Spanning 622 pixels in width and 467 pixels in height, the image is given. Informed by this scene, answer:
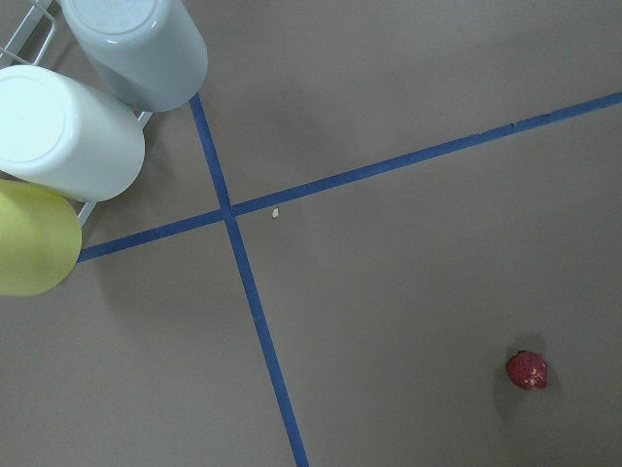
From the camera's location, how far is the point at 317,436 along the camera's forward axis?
1.256 feet

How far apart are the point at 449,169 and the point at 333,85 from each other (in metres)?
0.127

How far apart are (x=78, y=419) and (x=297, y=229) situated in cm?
24.2

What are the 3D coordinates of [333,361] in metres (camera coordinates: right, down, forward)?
(0.019, 0.107, 0.387)

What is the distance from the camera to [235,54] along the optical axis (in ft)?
1.313

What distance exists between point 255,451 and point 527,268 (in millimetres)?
284

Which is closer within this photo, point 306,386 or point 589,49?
point 306,386

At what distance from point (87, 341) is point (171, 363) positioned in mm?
72

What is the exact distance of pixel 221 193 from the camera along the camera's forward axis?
1.285ft

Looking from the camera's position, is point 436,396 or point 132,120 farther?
point 436,396

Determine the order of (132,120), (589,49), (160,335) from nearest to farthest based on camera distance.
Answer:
(132,120) < (160,335) < (589,49)

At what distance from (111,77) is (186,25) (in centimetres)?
5.6

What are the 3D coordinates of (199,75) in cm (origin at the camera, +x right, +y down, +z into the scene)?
(-7.7, -11.1, 31.3)

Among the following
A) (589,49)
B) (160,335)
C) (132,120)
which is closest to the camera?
(132,120)

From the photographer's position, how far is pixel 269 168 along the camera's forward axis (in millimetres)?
395

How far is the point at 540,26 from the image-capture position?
1.362 feet

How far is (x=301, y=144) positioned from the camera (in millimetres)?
398

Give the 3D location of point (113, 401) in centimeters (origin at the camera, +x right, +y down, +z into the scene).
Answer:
(-16.5, 13.8, 37.6)

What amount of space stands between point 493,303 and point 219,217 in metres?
0.250

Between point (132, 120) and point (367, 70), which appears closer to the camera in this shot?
point (132, 120)

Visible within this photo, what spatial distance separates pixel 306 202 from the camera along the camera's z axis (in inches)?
15.53

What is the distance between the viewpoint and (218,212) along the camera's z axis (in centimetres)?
39.1

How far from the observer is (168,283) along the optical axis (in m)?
0.385
